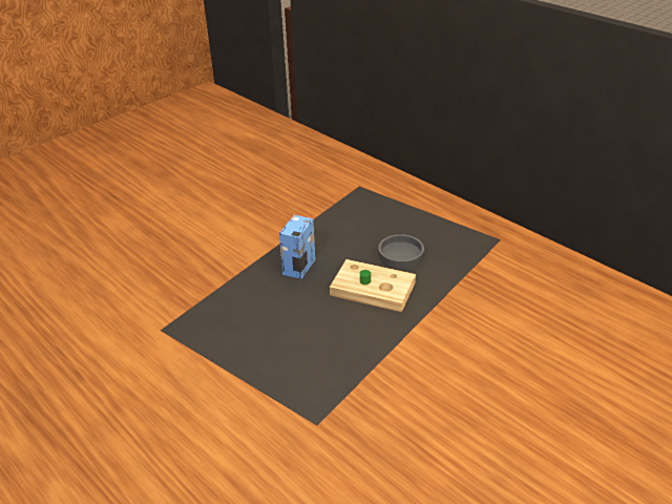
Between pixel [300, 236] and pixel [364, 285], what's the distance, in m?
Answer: 0.105
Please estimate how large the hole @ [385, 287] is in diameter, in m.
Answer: 0.019
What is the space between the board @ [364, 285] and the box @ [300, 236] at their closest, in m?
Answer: 0.047
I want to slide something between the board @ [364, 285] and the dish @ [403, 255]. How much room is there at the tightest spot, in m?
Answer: 0.020
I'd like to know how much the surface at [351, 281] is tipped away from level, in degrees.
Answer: 0
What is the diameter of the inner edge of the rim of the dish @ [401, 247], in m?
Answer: 0.057
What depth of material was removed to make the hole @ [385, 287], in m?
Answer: 0.013
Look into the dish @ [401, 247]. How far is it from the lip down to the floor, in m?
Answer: 0.010
